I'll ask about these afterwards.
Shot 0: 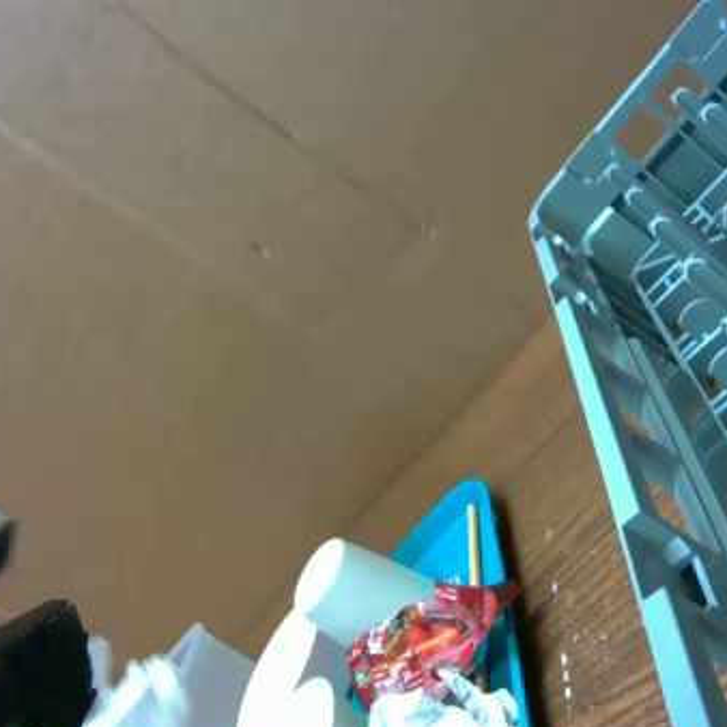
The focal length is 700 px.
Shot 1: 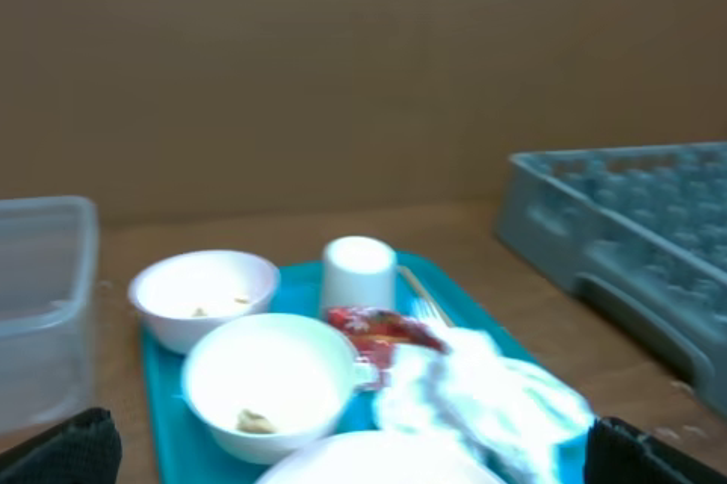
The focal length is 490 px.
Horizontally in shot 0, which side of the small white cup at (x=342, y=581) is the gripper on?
right
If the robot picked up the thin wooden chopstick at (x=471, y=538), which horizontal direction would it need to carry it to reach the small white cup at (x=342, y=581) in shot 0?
left
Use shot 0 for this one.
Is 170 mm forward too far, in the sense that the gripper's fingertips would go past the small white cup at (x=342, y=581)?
no
